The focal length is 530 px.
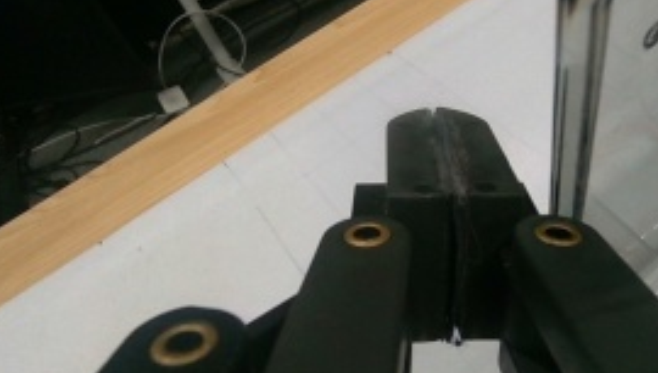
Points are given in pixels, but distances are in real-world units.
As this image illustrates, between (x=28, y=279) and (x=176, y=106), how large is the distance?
53.60 inches

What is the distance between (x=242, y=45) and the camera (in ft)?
5.45

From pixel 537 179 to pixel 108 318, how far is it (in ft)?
0.70

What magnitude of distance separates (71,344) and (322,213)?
0.13 metres

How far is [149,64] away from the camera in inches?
63.23

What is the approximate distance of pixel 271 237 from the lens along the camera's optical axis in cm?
26.7

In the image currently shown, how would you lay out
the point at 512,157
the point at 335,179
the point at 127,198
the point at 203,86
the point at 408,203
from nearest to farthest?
the point at 408,203 → the point at 512,157 → the point at 335,179 → the point at 127,198 → the point at 203,86

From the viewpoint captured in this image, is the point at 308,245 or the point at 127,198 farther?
the point at 127,198

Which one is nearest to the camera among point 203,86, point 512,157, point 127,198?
point 512,157

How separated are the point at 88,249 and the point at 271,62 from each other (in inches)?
7.18

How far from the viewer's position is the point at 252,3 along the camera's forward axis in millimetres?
1900

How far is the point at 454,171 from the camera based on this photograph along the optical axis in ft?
0.31

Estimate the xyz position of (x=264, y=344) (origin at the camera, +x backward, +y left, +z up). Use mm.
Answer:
(-71, 8, -21)

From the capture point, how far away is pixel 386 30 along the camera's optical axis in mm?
378

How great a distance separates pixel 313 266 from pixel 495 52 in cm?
25.9

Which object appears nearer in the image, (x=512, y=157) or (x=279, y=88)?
(x=512, y=157)

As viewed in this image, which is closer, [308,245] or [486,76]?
[308,245]

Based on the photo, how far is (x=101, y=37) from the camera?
1480mm

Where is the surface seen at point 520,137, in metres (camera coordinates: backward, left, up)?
(-0.250, -0.094, 0.024)

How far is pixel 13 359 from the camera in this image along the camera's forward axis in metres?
0.28

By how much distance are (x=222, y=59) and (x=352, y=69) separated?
131.2cm

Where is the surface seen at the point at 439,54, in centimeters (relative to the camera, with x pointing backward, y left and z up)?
(-31.2, -6.7, 7.9)

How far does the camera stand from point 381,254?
0.248 ft
